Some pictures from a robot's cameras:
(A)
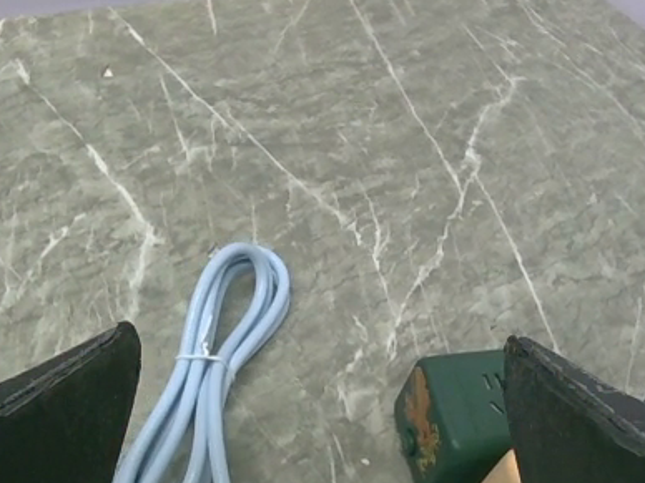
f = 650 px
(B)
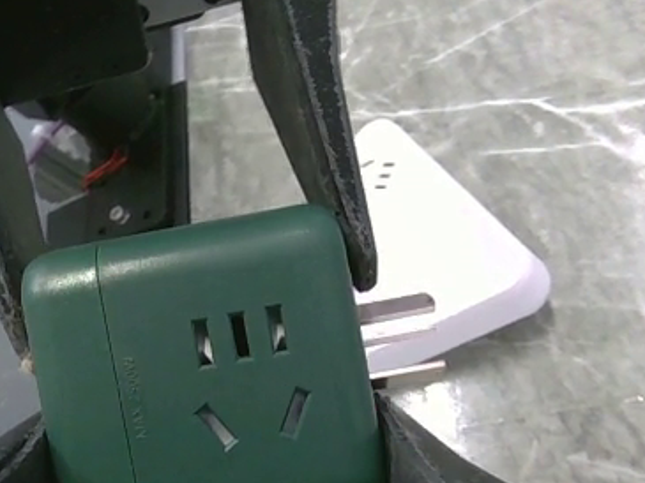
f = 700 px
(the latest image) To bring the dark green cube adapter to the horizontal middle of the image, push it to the right.
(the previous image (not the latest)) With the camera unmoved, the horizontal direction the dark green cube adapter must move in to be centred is left.
